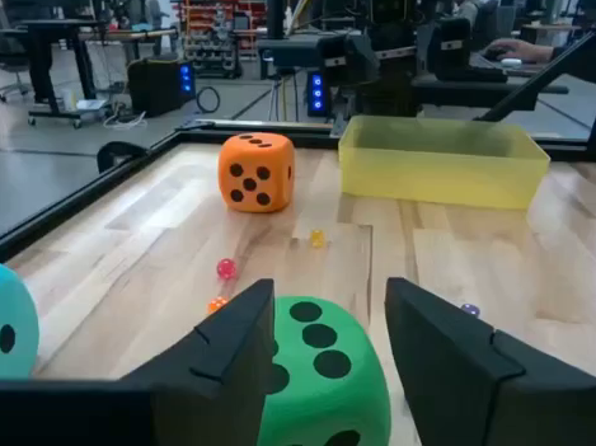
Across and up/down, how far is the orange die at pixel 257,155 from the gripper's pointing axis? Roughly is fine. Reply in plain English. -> The in-plane displacement from the gripper axis to the orange die at pixel 257,155 amounts to 6 centimeters left and 4 centimeters down.
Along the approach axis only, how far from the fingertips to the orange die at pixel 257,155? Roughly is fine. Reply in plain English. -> About 38 centimeters along the axis.
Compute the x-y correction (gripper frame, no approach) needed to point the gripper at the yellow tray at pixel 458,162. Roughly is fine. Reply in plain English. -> The in-plane displacement from the gripper axis to the yellow tray at pixel 458,162 amounts to 19 centimeters right and 5 centimeters down.
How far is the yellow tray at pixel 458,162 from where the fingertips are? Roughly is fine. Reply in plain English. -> Around 44 centimeters to the yellow tray at pixel 458,162.
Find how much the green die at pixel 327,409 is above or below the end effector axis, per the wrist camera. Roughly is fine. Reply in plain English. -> Target offset 8 centimeters down.
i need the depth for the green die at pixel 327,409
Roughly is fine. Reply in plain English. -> It's 17 centimeters away.
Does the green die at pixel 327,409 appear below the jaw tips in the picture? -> Yes.
